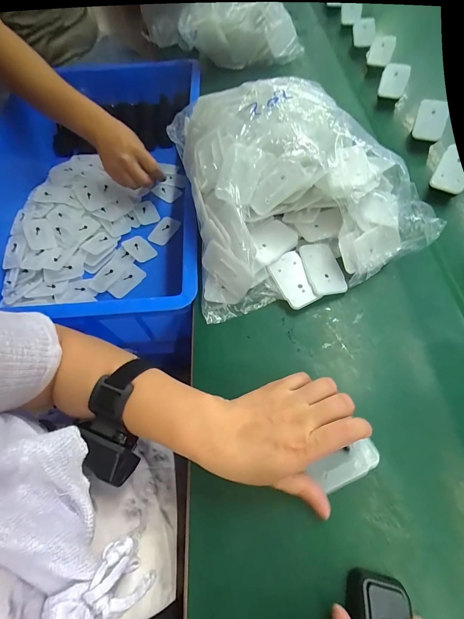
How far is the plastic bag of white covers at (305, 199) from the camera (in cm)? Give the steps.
Edge pixels: (201, 269), (444, 222)
Actual size: about 30.3 cm
Apparent size = sqrt((444 - 201)^2 + (269 - 222)^2) = 248 px
Focal length: about 290 px
Depth = focal length * actual size / apparent size = 290 * 30.3 / 248 = 35.4 cm
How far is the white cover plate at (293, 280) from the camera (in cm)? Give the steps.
Edge pixels: (281, 256), (308, 305)
Actual size: about 6.5 cm
Apparent size = sqrt((308 - 281)^2 + (305 - 256)^2) = 56 px
Depth = focal length * actual size / apparent size = 290 * 6.5 / 56 = 33.7 cm
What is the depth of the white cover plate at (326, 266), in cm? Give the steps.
Edge pixels: (314, 243), (331, 294)
Actual size: about 6.3 cm
Apparent size = sqrt((331 - 314)^2 + (294 - 243)^2) = 54 px
Depth = focal length * actual size / apparent size = 290 * 6.3 / 54 = 33.8 cm
